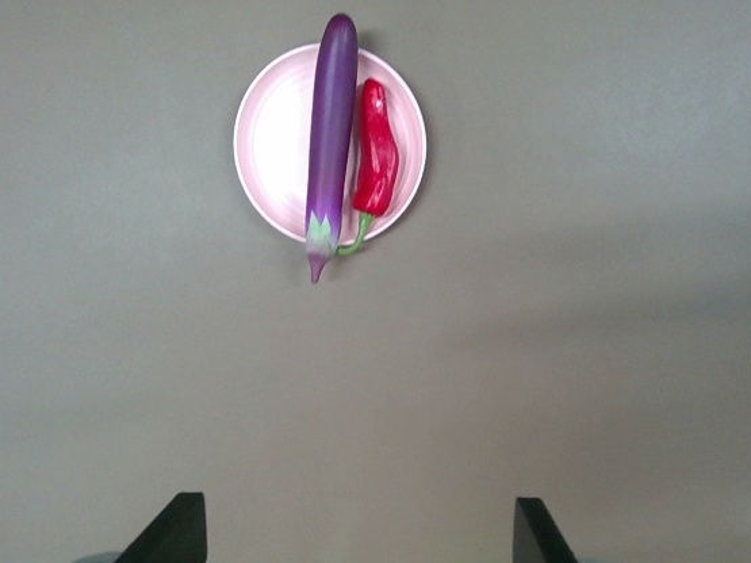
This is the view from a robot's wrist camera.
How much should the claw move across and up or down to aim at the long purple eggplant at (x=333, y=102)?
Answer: left by 48mm / up by 249mm
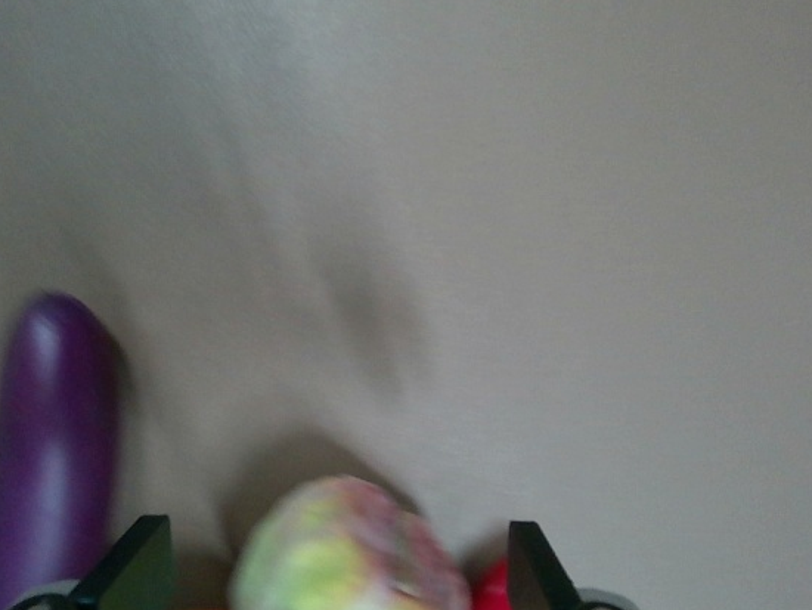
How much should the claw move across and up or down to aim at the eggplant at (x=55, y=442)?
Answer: left by 83mm / up by 31mm
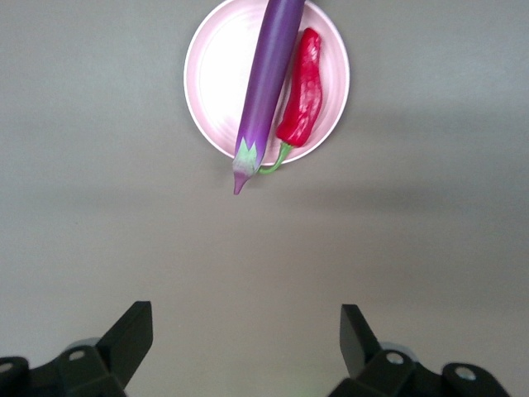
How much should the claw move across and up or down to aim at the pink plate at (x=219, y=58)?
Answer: left by 49mm / up by 218mm
